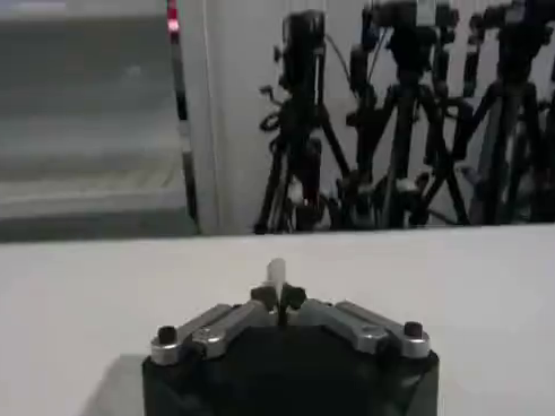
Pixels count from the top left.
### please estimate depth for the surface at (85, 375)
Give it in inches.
The surface at (85, 375) lies at roughly 8.9 inches from the camera.

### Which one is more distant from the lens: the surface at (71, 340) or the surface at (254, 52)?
Of the surface at (71, 340) and the surface at (254, 52), the more distant from the viewpoint is the surface at (254, 52).

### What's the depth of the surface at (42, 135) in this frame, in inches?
Measured from the camera, the surface at (42, 135) is 41.7 inches away.

